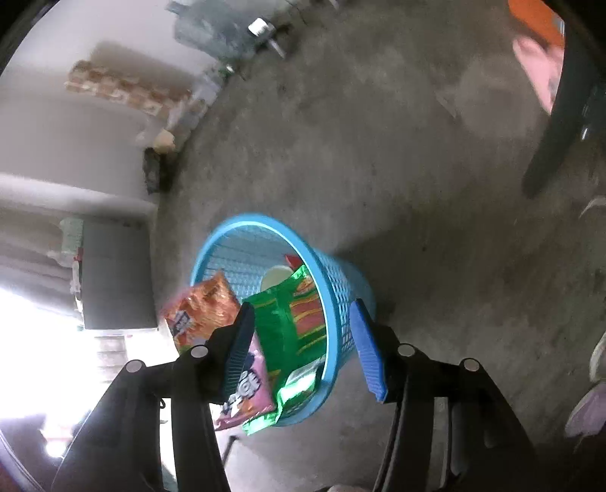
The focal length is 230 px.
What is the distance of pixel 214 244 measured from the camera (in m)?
0.315

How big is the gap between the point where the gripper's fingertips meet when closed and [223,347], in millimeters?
57

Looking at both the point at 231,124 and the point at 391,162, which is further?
the point at 231,124

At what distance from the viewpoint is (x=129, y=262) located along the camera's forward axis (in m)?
0.996

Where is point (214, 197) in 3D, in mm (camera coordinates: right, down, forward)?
(-283, -175, 715)

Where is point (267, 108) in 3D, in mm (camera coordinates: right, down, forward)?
(-103, -432, 613)

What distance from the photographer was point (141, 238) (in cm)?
110.4

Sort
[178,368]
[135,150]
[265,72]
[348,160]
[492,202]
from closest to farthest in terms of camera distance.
[178,368] < [492,202] < [348,160] < [265,72] < [135,150]

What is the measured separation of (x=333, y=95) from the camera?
1.544ft

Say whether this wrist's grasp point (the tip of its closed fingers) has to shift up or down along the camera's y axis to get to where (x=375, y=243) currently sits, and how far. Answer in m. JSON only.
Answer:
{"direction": "up", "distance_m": 0.050}

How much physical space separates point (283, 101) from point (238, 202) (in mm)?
326

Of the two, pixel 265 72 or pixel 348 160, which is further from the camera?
pixel 265 72

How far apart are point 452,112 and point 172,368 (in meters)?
0.497

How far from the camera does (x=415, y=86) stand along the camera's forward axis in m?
0.348

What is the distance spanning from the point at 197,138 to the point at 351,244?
0.895m

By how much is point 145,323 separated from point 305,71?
4.132 ft

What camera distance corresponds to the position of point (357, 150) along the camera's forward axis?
1.383ft

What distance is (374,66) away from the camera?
0.407 meters

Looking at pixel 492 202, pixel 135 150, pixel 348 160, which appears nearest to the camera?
pixel 492 202

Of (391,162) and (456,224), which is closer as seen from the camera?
(456,224)

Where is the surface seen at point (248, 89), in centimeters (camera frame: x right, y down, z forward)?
(-19.4, -60.0, 70.2)

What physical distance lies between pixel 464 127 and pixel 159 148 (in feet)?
3.900

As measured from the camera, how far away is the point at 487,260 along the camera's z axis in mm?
268

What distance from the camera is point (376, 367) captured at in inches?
2.93

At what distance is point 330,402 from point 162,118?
4.679ft

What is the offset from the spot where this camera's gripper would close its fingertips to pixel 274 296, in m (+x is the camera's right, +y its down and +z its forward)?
(-0.029, 0.013, 0.119)

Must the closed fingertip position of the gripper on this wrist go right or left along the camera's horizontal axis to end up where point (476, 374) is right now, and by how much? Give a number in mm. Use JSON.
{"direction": "right", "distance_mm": 60}
